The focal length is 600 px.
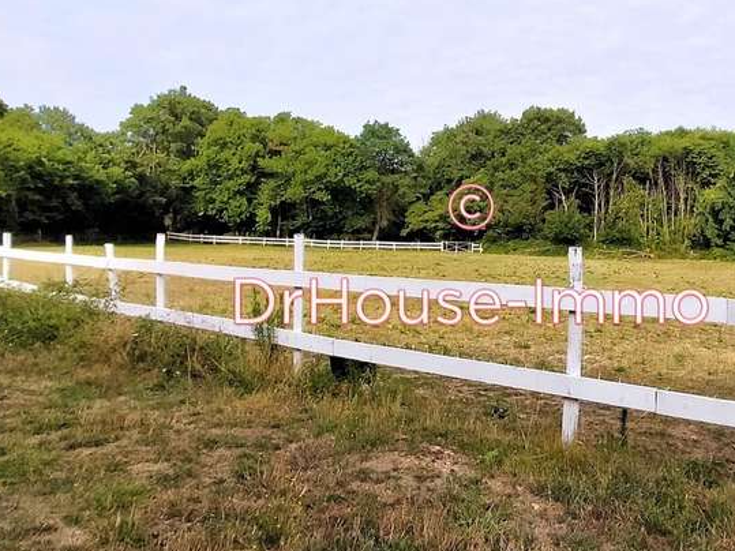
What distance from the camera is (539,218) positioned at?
47.1 m

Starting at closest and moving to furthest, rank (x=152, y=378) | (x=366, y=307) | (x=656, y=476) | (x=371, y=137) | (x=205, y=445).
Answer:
(x=656, y=476)
(x=205, y=445)
(x=152, y=378)
(x=366, y=307)
(x=371, y=137)

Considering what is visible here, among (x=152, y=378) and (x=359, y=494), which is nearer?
(x=359, y=494)

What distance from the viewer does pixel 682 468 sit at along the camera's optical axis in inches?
139

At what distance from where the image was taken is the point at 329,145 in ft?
183

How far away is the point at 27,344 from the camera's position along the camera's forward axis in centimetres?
742

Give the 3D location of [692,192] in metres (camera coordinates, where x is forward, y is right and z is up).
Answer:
(41.29, 24.39, 6.20)

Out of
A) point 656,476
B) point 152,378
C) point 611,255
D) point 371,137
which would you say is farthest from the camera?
point 371,137

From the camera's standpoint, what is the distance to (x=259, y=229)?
55.8 metres

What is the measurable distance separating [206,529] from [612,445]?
8.32 feet

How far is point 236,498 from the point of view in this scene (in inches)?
137

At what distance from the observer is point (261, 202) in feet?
180

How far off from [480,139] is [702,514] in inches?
2136

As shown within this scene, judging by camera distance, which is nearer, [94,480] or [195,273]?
[94,480]

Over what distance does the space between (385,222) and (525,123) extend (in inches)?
648

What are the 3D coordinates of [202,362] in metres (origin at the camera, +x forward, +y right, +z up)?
(6.16, -1.50, -0.81)

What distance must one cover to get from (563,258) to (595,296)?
3390cm

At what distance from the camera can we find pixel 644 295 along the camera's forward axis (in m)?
3.84

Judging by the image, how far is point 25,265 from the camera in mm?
17682

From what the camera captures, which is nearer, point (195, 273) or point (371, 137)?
point (195, 273)

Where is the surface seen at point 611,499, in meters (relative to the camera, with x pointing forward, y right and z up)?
(3.15, 1.35, -1.23)

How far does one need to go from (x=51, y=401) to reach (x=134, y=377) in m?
0.80

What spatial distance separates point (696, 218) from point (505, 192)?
15.2m
